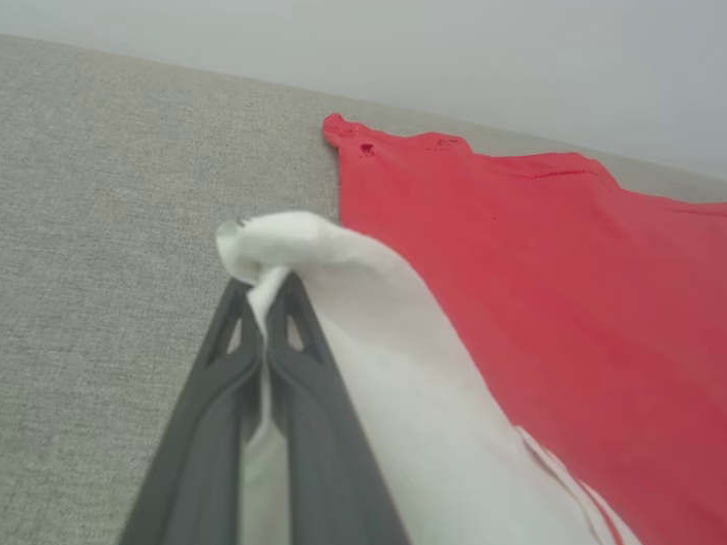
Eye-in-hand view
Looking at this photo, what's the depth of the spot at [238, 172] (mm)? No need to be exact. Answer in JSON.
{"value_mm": 269}
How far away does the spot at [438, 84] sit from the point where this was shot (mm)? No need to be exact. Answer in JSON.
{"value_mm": 594}
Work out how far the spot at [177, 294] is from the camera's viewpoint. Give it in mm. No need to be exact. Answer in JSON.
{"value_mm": 198}
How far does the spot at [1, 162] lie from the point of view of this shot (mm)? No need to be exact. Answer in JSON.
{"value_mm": 223}
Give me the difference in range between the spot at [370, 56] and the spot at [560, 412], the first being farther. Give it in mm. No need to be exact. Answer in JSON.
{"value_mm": 345}
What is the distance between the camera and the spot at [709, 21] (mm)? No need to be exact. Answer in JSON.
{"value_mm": 583}
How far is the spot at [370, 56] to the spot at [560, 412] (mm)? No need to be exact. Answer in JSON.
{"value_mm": 461}
